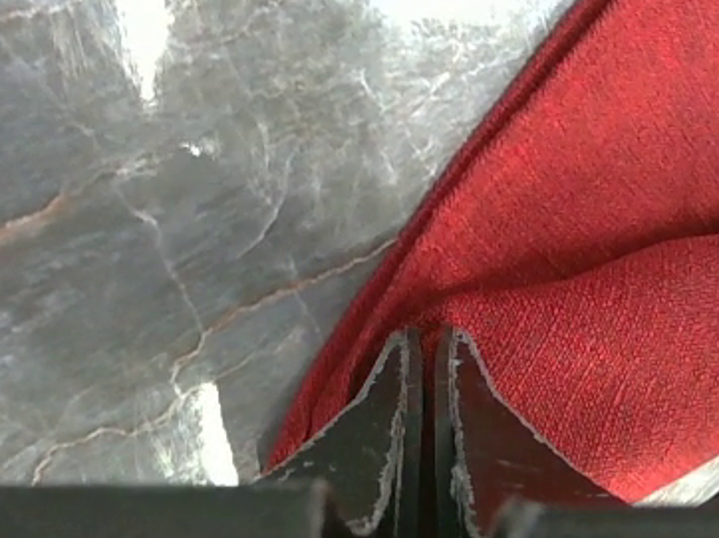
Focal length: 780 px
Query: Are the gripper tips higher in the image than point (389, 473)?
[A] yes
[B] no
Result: A
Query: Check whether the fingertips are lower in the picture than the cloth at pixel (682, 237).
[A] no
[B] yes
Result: B
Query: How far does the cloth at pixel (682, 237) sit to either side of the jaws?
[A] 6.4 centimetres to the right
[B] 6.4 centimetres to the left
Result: A
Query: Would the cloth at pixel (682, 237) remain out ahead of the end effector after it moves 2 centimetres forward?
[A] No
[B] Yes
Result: B
